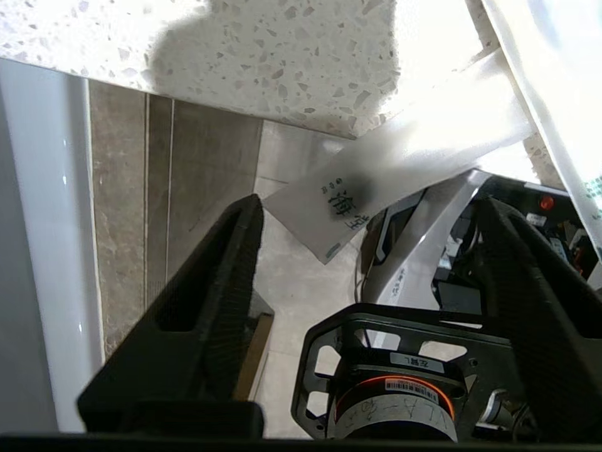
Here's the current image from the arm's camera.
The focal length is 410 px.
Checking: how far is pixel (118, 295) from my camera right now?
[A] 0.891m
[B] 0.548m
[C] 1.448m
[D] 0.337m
[B] 0.548m
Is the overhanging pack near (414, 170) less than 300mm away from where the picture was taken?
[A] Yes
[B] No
[A] Yes
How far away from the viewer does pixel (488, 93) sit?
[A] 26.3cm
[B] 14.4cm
[B] 14.4cm
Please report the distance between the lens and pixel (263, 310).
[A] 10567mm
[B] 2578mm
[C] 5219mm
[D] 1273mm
[D] 1273mm
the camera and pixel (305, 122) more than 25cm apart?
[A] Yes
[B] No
[B] No
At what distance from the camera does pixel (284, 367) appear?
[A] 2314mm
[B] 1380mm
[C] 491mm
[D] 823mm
[B] 1380mm
